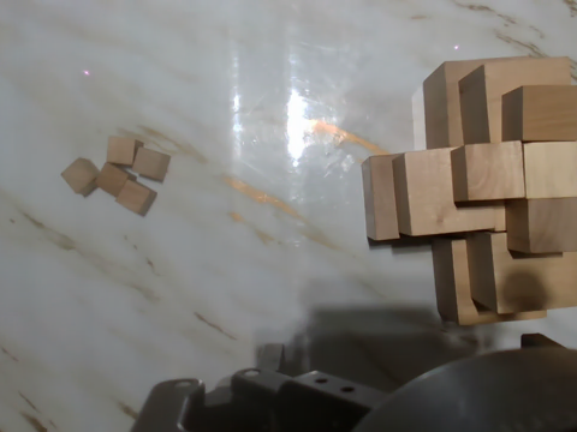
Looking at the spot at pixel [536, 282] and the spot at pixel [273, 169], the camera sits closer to the spot at pixel [536, 282].
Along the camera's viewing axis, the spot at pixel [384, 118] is 42.4 cm out.
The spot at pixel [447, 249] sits 37.4 cm from the camera.
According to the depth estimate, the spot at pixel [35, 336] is 43.6 cm from the camera.
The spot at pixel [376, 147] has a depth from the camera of 42.4 cm.
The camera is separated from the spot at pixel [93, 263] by 43.3 cm.
